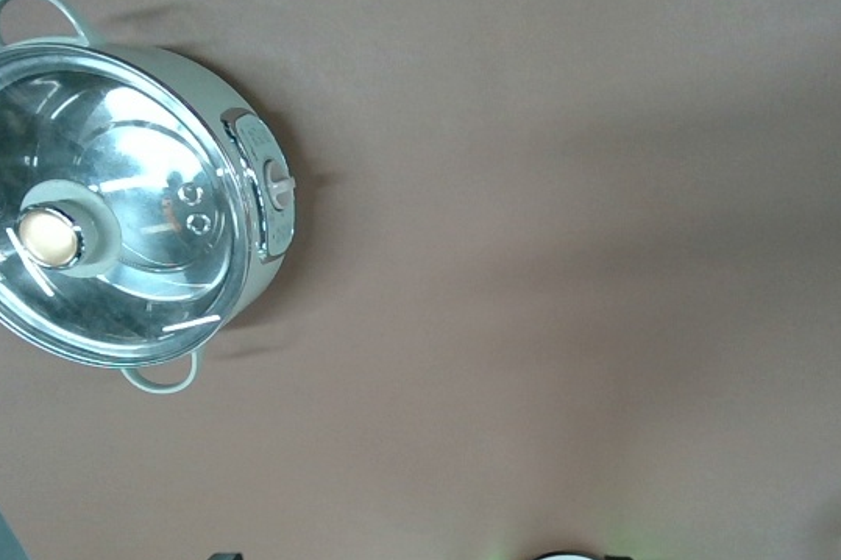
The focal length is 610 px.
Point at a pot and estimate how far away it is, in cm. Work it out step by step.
Pixel: (128, 191)
Edge pixels: (34, 342), (170, 53)
Size in pixels = √((170 − 34)² + (342 − 53)²) = 319 px
Actual size ≈ 26.0 cm
Distance from the camera = focal length × actual size / size in pixels = 610 × 26.0 / 319 = 49.7 cm
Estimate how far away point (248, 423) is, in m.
0.681
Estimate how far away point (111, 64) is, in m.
0.409
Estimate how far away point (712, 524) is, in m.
0.742
